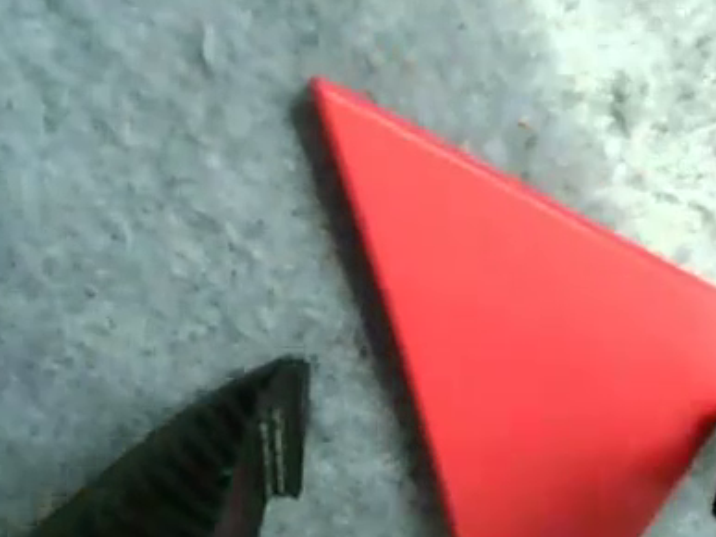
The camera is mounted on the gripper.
estimated depth of the spot at (313, 76):
106 millimetres.
camera range to the red triangle at pixel (535, 341):
109 millimetres.
depth to the spot at (52, 124):
106 millimetres.
the spot at (74, 328) z distance from camera:
113 millimetres.
the spot at (554, 63) distance to camera:
109 millimetres.
the spot at (206, 67) depth from viewpoint:
106 millimetres.
the spot at (592, 219) depth value:
114 millimetres.
the red triangle at pixel (535, 341) / the spot at (554, 63) distance:
36 millimetres.
